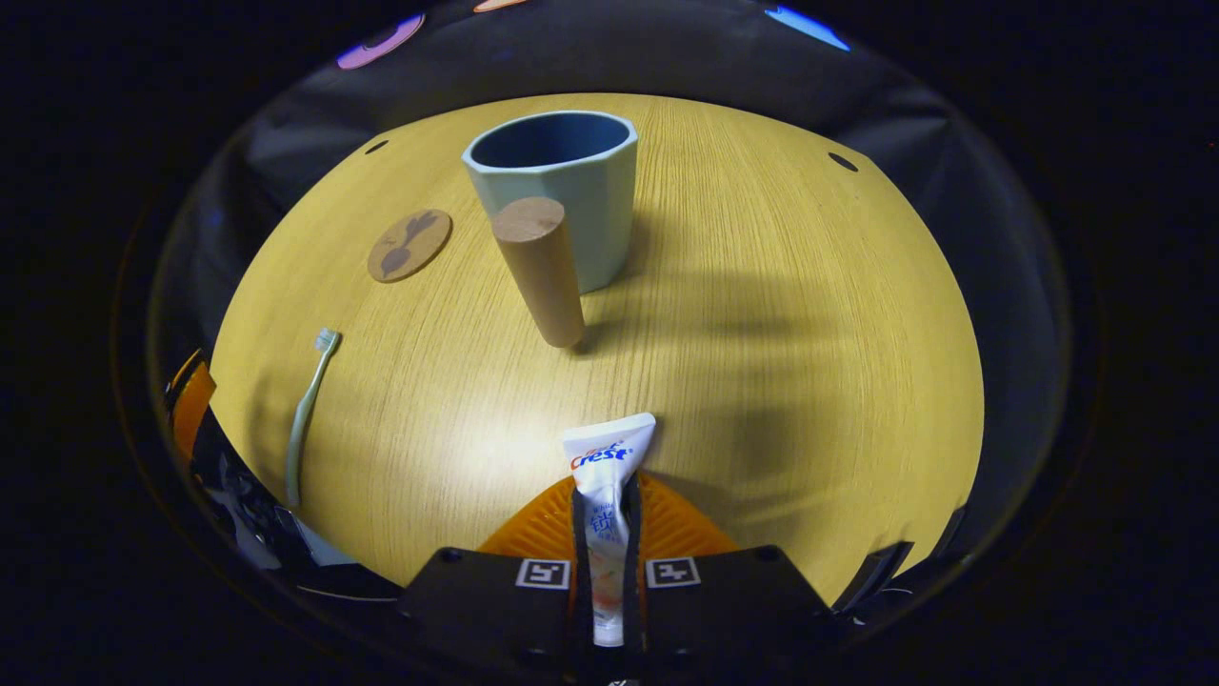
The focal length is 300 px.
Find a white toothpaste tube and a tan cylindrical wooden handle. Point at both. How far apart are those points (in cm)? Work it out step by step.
White toothpaste tube: pixel (603, 446), depth ≈ 12.9 cm
Tan cylindrical wooden handle: pixel (530, 222), depth ≈ 7.3 cm
Difference in the image plane ≈ 8.8 cm
Depth difference = 12.9 - 7.3 = 5.6 cm
Straight-line distance = √(difference in the image plane² + depth difference²) = √(8.8² + 5.6²) = 10.4 cm
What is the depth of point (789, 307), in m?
0.167
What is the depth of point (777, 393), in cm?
14.7
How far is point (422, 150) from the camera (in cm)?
25.8
